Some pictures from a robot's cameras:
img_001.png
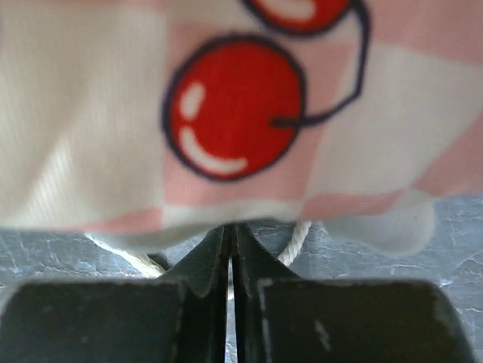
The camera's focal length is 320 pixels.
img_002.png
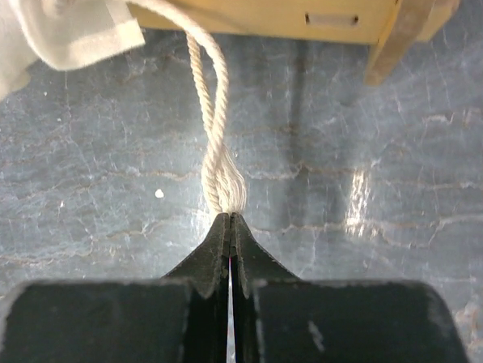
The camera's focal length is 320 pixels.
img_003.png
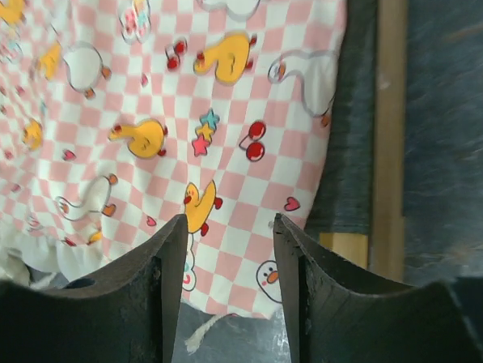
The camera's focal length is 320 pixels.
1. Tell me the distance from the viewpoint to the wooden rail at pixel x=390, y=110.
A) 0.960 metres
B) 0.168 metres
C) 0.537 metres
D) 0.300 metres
B)
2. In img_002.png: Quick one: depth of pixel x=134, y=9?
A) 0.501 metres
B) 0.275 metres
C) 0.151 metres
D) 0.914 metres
C)
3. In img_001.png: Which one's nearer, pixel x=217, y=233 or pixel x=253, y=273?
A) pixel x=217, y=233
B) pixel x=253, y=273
B)
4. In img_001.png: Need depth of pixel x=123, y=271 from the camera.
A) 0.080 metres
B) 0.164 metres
B)
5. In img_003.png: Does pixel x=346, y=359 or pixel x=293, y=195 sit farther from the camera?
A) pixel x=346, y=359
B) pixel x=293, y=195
B)
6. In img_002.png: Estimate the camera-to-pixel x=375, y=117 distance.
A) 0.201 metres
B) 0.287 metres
A)
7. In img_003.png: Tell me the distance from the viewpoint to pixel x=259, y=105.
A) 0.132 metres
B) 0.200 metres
B)
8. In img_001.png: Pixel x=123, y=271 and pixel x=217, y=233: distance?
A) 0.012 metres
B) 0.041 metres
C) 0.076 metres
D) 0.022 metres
C)
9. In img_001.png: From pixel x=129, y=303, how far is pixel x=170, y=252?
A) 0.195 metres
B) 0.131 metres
B)
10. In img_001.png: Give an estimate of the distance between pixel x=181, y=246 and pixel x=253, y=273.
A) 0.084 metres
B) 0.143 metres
A)
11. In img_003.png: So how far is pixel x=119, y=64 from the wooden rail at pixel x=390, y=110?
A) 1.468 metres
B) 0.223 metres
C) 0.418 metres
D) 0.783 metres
B)
